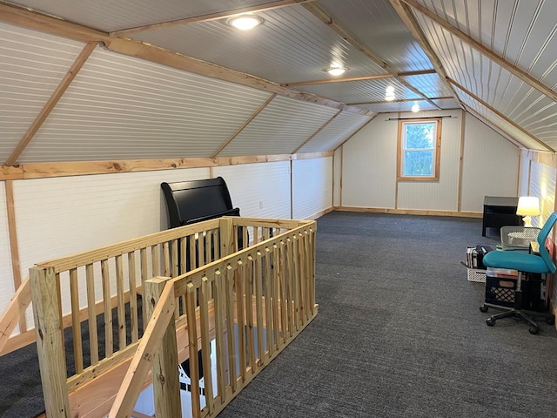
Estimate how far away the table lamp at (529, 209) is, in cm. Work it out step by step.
Edges: (528, 196), (528, 226)
Real size ≈ 37.6 cm
Size in the image = 226 - 196 = 30 px
Focal length ≈ 410 px
Depth = focal length × real size / size in the image = 410 × 37.6 / 30 = 513.9 cm
